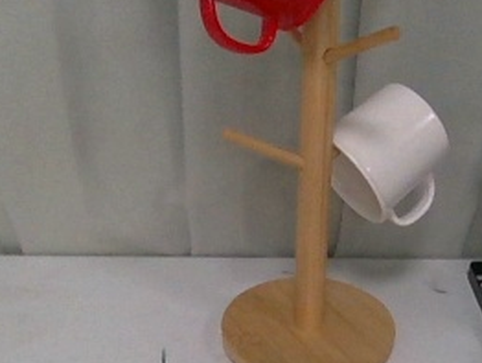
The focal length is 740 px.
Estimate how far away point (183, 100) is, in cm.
52.9
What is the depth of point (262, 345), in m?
0.512
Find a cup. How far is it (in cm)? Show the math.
Pixel: (389, 142)
Endpoints: (368, 218), (405, 87)
Size in pixels = √((405 − 368)² + (218 − 87)²) = 136 px
Actual size ≈ 9.0 cm
Depth = focal length × actual size ÷ size in pixels = 740 × 9.0 ÷ 136 = 49.0 cm
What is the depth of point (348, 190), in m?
0.507
